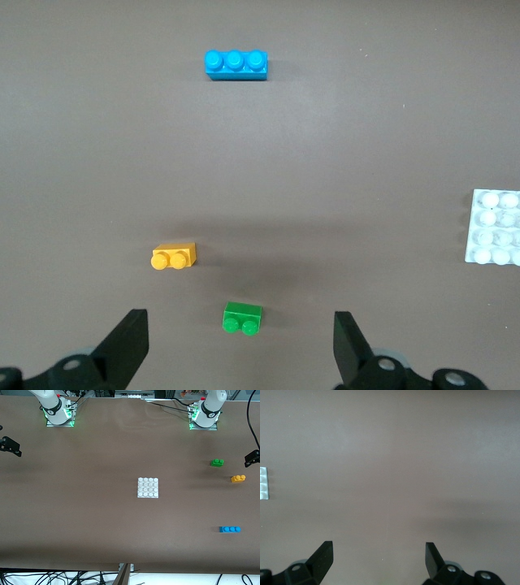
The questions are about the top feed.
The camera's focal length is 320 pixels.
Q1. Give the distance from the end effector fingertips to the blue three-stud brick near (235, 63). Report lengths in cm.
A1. Approximately 39.7 cm

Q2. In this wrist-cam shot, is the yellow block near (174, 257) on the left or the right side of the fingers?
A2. Left

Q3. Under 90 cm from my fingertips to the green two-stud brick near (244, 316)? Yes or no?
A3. Yes

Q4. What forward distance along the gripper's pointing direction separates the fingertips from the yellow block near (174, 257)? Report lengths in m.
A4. Approximately 0.335 m

